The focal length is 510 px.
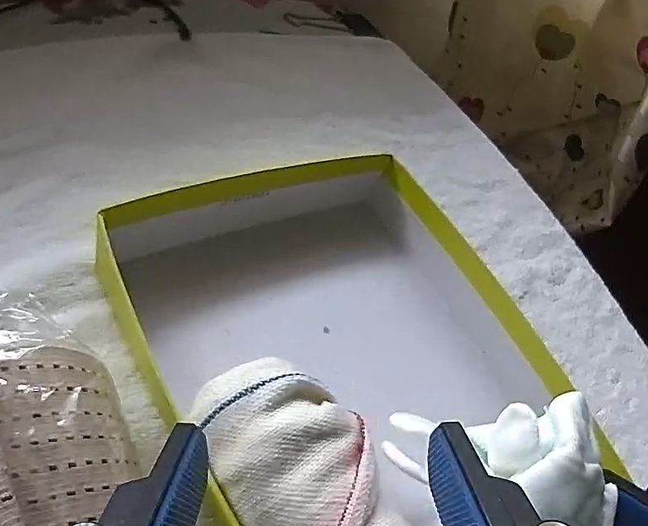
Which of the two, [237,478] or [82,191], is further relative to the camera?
[82,191]

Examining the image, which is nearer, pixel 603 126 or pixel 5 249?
pixel 5 249

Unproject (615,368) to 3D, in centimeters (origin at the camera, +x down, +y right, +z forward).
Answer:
(6.1, 17.8, 27.3)

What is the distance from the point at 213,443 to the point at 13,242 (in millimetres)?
127

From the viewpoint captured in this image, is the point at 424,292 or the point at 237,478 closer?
the point at 237,478

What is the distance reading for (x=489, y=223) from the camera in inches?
12.26

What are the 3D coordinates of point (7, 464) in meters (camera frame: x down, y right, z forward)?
(0.041, -0.066, 0.086)

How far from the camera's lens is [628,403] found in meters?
0.26

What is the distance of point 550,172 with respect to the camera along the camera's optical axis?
66.2cm

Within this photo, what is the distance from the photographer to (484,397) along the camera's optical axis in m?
0.22

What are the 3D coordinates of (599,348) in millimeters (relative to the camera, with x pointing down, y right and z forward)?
(49, 167, 278)

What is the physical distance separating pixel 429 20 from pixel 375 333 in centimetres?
43.1

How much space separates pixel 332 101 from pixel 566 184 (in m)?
0.45

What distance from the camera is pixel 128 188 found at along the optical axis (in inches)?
9.03

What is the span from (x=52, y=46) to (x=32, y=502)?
0.30 m

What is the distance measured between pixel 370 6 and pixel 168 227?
40.8cm

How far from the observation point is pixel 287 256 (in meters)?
0.23

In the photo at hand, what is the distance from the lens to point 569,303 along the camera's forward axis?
11.52 inches

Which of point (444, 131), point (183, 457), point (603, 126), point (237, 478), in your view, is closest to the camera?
point (183, 457)

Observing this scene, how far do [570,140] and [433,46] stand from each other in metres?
0.26

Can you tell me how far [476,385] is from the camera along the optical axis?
22.5 centimetres

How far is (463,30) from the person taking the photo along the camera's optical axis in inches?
21.32

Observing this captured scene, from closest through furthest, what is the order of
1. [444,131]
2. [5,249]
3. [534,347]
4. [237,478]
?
[237,478], [5,249], [534,347], [444,131]
